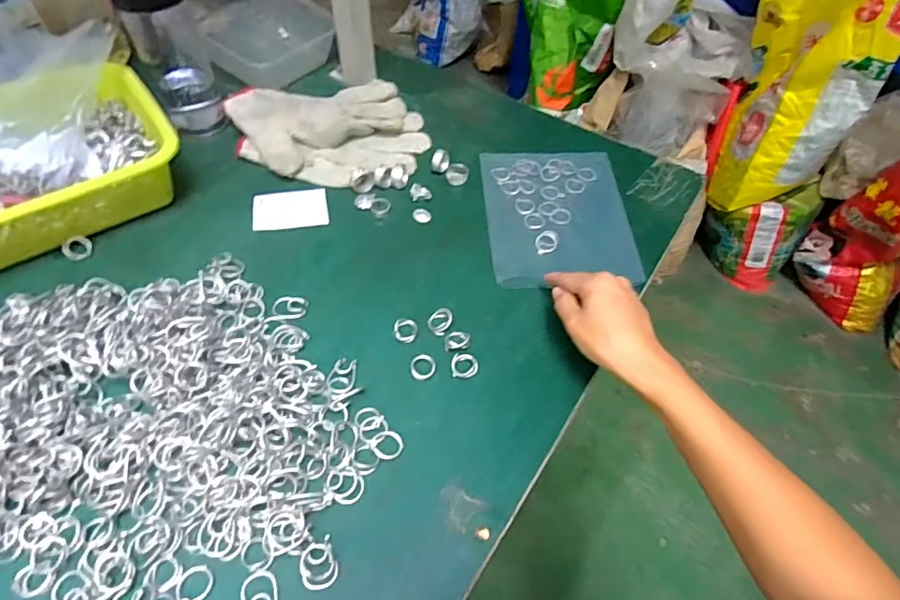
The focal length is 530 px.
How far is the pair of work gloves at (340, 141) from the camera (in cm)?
60.7
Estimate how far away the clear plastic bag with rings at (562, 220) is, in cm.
56.4
